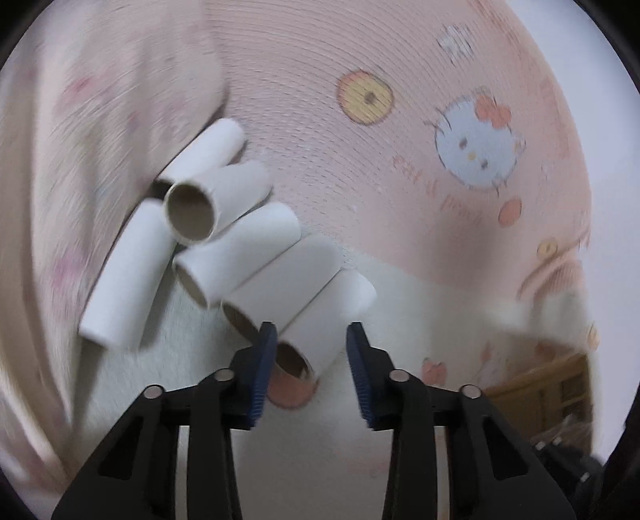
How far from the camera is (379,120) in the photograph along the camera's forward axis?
23.6 cm

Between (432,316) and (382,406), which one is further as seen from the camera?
(432,316)

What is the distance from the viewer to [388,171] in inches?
10.97

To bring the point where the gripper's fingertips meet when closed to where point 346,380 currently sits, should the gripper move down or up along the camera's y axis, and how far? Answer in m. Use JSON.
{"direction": "down", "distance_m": 0.068}

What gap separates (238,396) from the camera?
7.1cm

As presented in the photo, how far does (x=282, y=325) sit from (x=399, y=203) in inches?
9.09

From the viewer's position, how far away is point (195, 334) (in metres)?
0.157

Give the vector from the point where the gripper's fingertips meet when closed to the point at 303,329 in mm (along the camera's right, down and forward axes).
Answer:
(-8, 9, 33)

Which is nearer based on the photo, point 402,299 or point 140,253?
point 140,253

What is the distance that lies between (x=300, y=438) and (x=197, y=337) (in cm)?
11.1

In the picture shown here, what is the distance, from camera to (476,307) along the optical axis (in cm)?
39.2

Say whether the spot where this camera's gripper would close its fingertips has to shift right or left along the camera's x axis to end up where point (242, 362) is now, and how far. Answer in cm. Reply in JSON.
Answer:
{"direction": "left", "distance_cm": 2.7}

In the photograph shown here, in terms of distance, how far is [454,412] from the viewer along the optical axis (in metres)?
0.063

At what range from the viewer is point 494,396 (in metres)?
0.234

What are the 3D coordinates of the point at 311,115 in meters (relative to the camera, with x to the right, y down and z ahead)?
(-0.004, -0.158, 0.225)

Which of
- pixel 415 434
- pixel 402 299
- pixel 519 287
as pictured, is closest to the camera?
pixel 415 434

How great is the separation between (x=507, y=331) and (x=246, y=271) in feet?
1.861

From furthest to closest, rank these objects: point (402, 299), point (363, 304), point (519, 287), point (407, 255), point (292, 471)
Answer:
point (519, 287), point (407, 255), point (402, 299), point (363, 304), point (292, 471)

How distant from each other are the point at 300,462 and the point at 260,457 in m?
0.033

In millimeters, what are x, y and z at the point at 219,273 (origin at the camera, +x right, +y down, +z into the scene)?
(-61, 5, 149)

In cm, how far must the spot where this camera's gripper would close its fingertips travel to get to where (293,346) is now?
3.1

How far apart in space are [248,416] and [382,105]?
0.957 feet

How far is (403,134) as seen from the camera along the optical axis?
0.251 meters

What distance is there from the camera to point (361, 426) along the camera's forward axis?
18.5 centimetres

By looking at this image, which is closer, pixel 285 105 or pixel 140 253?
pixel 140 253

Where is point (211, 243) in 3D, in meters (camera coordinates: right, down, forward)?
(-0.069, -0.015, 0.152)

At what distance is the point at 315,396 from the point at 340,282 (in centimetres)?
9.8
